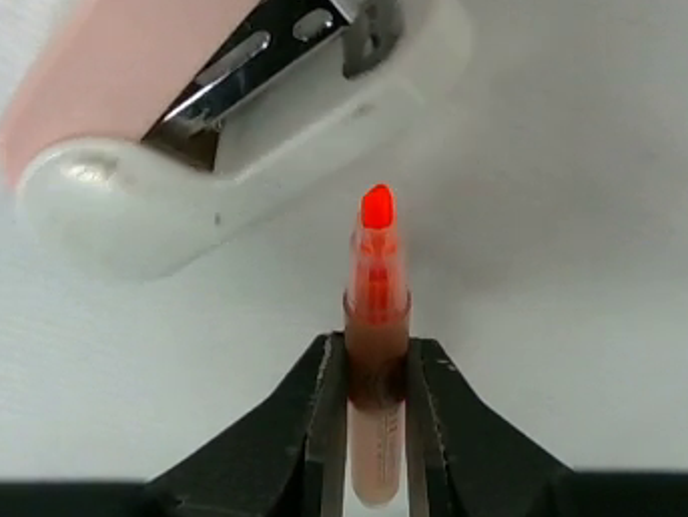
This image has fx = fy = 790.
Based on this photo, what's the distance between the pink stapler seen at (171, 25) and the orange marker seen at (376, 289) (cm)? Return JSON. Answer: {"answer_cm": 5.2}
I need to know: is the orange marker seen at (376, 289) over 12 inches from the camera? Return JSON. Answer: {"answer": false}
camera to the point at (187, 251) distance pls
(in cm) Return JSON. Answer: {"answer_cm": 11.1}
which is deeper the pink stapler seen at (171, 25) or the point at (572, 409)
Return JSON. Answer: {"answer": "point at (572, 409)"}
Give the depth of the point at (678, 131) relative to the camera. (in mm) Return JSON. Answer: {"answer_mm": 129}
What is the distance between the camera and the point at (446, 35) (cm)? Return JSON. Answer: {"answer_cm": 9.5}
